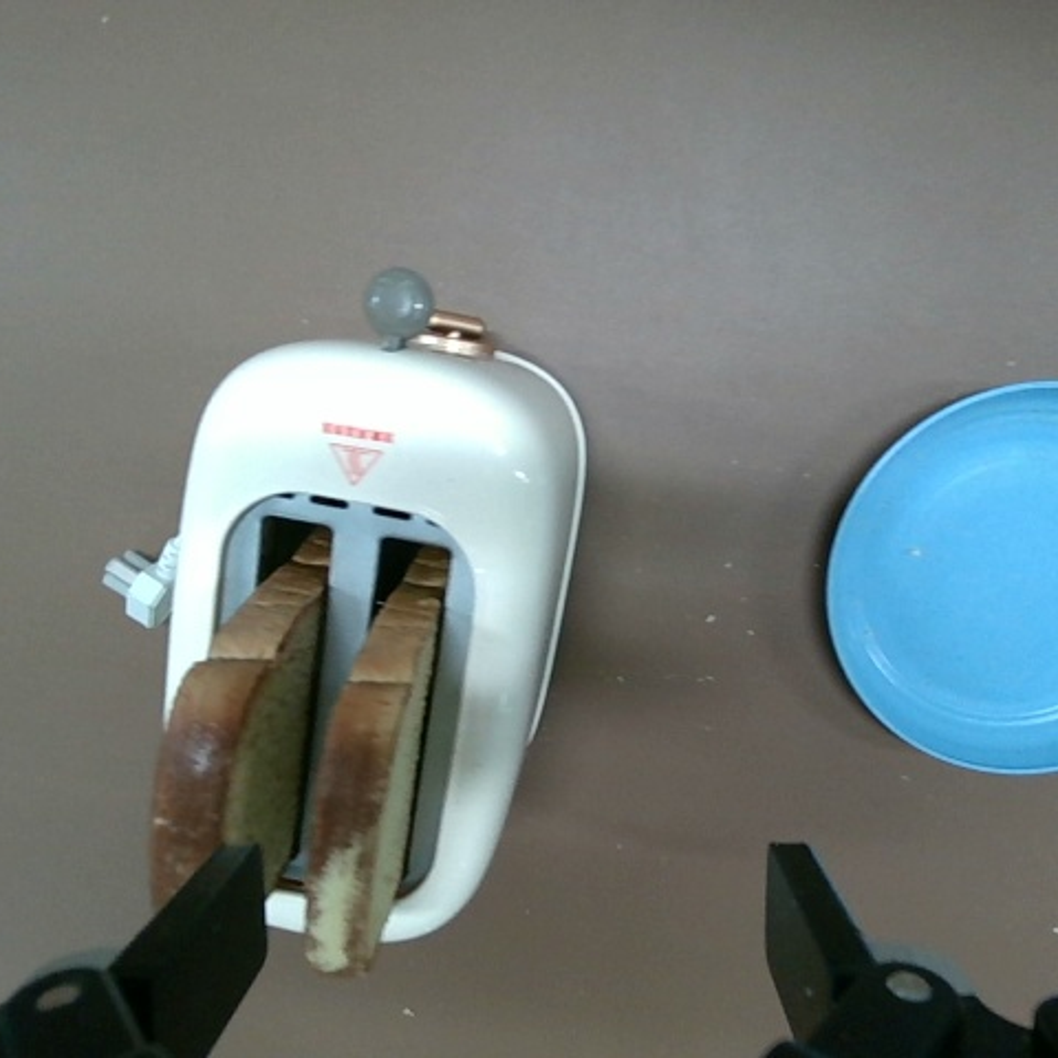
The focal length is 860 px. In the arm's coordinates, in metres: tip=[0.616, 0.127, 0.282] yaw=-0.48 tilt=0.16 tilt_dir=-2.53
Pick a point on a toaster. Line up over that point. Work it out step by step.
Toaster: at (501, 554)
Spot straight below the gripper: (592, 532)
Gap right in the picture ≈ -0.023 m
Gap up in the picture ≈ 0.029 m (as if seen from straight overhead; perspective puts the point's pixel below the landing spot)
Picture right, in the arm's axes = (cos(yaw), sin(yaw)) = (cos(-0.48), sin(-0.48)) = (0.887, -0.462)
Picture up, in the arm's axes = (-sin(yaw), cos(yaw)) = (0.462, 0.887)
Move = gap right * picture right + gap up * picture up = -0.023 * (0.887, -0.462) + 0.029 * (0.462, 0.887) = (-0.007, 0.036) m
Goal = tip + move = (0.616, 0.127) + (-0.007, 0.036) = (0.609, 0.163) m
Length of the move = sqrt((-0.007)^2 + 0.036^2) = 0.037 m
Lined up to begin with (within 0.02 m)? 0.037 >= 0.02, so no
